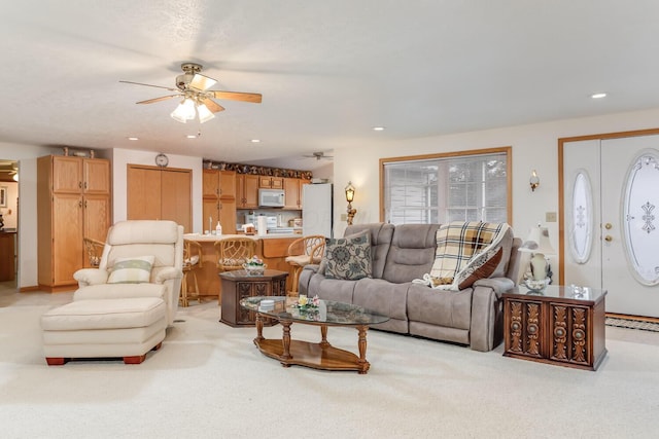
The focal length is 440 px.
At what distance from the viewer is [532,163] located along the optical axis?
544 centimetres

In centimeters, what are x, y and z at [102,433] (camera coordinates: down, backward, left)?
(106, -221, 113)

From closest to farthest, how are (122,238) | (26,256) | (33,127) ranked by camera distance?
(122,238)
(33,127)
(26,256)

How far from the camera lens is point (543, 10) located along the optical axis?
2471 mm

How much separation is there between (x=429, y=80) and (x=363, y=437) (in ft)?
9.19

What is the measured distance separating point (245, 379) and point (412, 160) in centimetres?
440

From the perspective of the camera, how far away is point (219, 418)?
2.37 m

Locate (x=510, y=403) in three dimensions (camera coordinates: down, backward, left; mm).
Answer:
(1058, -2555, -1038)

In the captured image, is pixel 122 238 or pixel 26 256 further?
pixel 26 256

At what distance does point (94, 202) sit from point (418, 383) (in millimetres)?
6102

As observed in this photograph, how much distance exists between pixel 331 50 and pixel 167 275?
2.44 meters

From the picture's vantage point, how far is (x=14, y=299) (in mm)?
6125

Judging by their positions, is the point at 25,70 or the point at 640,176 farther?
the point at 640,176

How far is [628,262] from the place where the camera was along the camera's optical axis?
486 centimetres

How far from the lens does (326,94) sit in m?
4.08

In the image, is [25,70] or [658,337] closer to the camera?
[25,70]

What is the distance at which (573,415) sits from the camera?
2398 millimetres

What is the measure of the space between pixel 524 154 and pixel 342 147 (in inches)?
109

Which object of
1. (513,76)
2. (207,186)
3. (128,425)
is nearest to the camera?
(128,425)

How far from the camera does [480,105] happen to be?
453 cm

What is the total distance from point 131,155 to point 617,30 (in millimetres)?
6765

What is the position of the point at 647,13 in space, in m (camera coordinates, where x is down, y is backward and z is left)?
(-1.16, -2.51, -1.79)

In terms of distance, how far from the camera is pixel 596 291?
352cm
